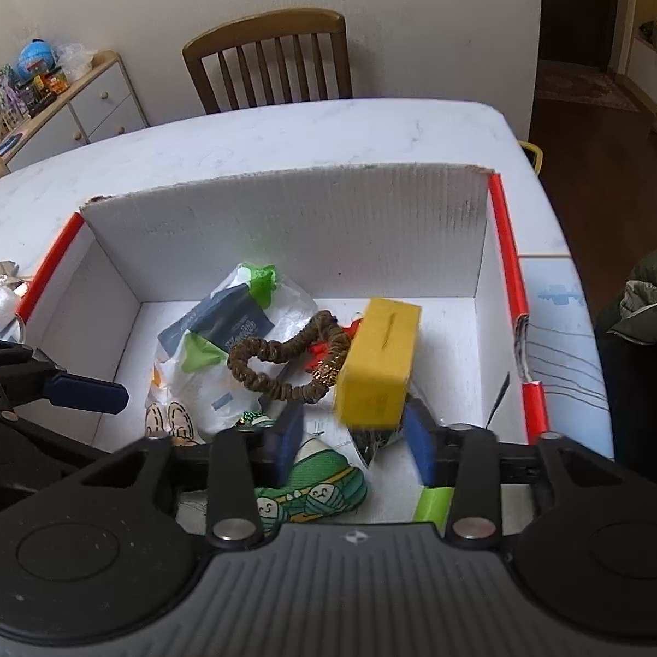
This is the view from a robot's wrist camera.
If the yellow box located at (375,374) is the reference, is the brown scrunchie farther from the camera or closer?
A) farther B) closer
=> A
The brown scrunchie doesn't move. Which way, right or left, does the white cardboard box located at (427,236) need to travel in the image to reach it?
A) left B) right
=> A
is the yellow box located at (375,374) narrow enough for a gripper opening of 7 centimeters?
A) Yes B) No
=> A
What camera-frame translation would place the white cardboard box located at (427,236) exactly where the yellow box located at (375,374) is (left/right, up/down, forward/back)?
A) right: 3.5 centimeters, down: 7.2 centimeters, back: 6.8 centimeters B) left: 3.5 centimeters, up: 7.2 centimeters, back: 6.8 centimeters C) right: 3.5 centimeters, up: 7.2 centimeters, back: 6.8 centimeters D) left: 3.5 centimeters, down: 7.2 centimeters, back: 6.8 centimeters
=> D
